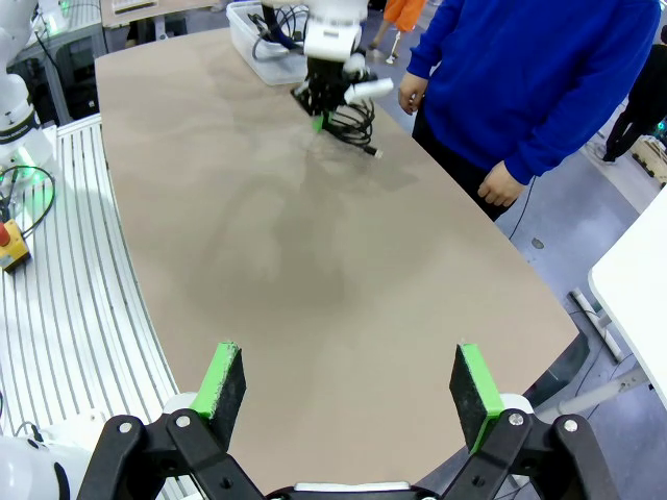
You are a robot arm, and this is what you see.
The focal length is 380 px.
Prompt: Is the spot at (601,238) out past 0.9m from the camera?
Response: Yes.

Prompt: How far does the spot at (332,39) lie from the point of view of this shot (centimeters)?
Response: 47.6cm.

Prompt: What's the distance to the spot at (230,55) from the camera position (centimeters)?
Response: 86.9cm.

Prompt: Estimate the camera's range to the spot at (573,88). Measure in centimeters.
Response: 61.1cm.

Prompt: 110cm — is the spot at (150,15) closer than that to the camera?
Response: No.

